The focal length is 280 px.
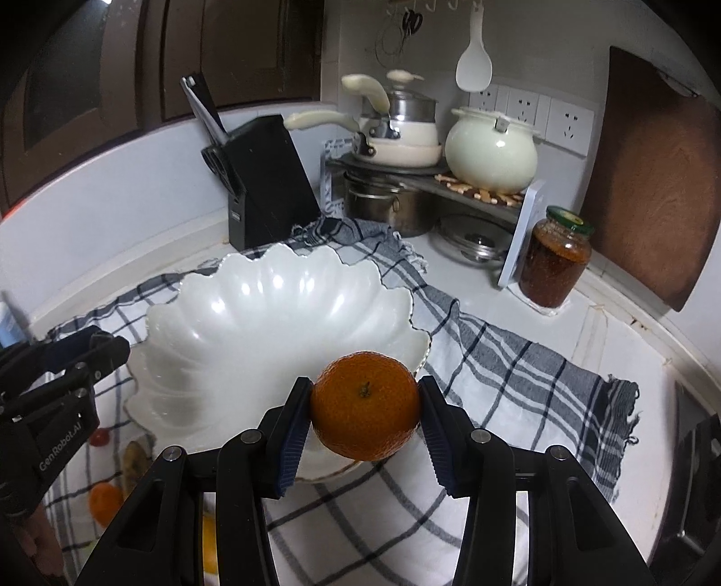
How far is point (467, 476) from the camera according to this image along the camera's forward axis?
0.202 feet

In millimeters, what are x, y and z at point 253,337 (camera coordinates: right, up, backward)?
(-128, -32, -301)

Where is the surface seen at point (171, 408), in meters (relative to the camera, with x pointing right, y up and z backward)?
(-0.177, -0.090, -0.199)

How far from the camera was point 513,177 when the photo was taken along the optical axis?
342 mm

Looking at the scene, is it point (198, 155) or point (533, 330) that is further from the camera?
point (198, 155)

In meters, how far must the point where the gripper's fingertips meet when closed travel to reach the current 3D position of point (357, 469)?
0.12

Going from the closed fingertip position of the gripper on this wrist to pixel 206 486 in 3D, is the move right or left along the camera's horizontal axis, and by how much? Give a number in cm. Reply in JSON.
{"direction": "left", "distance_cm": 4.7}

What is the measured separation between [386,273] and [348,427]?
320mm

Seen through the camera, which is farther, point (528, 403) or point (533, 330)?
point (533, 330)

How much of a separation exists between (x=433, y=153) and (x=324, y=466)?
0.49 metres

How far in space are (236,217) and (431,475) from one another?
0.46 meters

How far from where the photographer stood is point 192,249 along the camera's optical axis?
448 mm

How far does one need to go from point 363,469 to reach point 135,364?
0.753 ft

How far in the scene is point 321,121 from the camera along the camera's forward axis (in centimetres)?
33.9

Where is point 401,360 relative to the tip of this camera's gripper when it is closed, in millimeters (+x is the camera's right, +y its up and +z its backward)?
(32, -8, -113)

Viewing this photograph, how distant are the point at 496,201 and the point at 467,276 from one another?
13.4 cm

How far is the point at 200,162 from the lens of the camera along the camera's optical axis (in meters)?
0.38

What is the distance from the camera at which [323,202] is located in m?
0.55

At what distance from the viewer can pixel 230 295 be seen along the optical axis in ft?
1.03

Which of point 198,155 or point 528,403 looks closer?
point 528,403

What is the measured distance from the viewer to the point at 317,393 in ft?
0.33

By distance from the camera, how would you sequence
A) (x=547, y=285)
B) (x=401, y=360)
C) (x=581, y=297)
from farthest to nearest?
(x=581, y=297), (x=547, y=285), (x=401, y=360)

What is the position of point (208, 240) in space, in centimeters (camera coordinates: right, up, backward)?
(-29.9, 13.4, -46.4)

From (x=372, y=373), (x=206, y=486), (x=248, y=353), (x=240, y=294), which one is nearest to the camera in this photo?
(x=206, y=486)

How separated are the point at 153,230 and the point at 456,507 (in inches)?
23.29

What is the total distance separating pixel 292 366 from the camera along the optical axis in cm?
27.7

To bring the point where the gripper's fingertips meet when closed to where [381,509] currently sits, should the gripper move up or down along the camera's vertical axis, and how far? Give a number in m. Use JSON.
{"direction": "down", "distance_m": 0.121}
